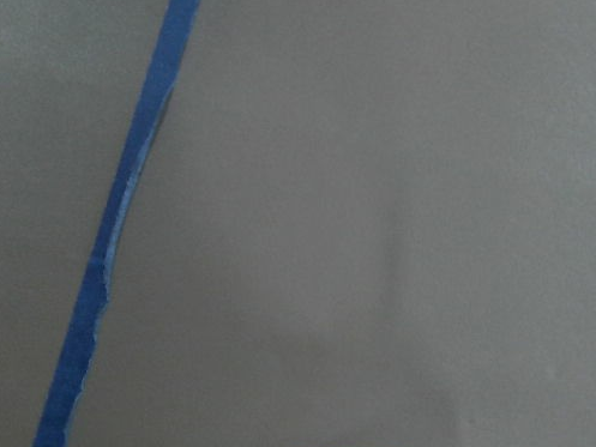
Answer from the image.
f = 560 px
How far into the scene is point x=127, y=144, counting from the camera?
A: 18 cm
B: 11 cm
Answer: A
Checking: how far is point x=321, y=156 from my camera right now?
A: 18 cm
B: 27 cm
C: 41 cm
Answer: A
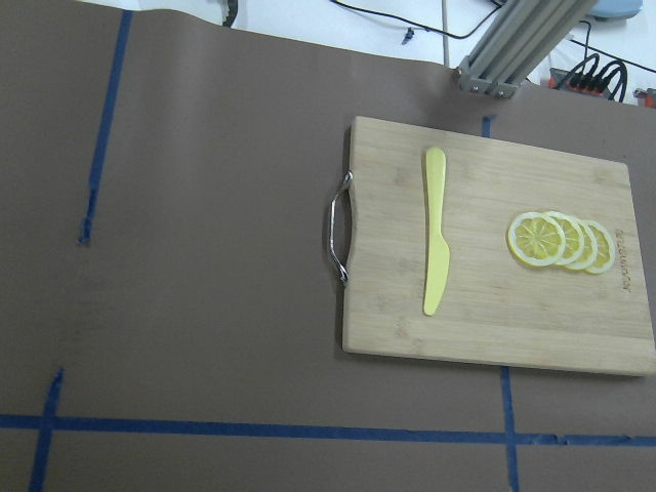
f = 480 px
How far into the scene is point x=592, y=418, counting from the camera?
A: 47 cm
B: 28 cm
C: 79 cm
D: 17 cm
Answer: A
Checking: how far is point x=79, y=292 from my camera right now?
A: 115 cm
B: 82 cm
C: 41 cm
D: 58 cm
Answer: C
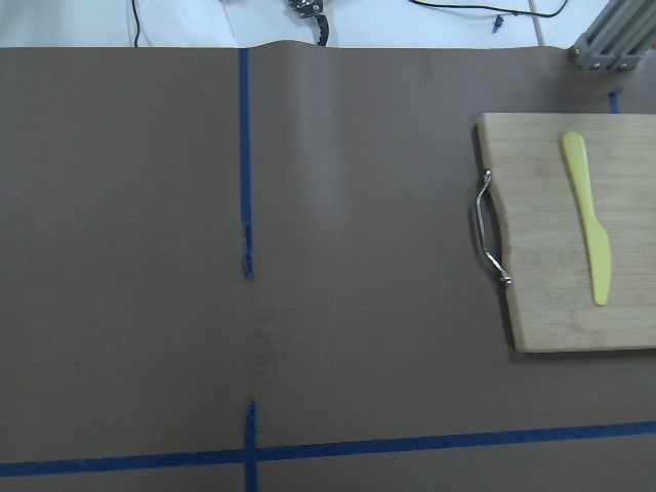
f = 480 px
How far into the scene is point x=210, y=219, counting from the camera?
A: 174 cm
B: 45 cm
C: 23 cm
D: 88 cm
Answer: B
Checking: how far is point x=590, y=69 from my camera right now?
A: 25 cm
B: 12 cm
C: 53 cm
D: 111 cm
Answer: C
